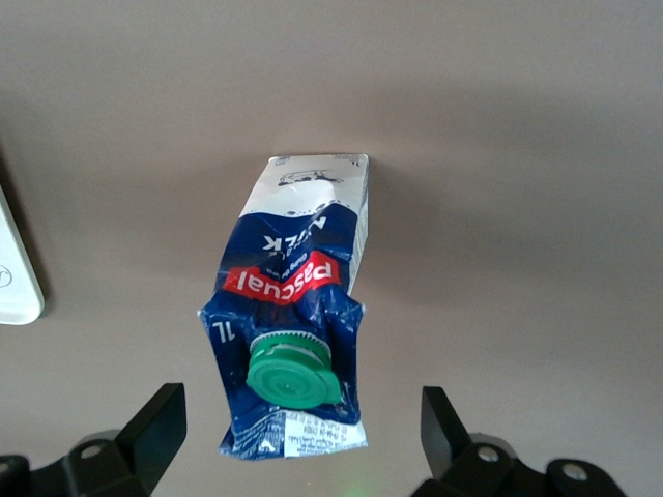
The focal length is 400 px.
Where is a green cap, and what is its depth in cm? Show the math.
Location: (291, 373)
Endpoints: (249, 370), (332, 370)
Size in the image = 332 - 249 = 83 px
True size ≈ 3.0 cm
Distance = focal length × true size / size in the image = 400 × 3.0 / 83 = 14.5 cm
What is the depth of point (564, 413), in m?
0.426
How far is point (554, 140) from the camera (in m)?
0.284
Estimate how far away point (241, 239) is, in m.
0.194
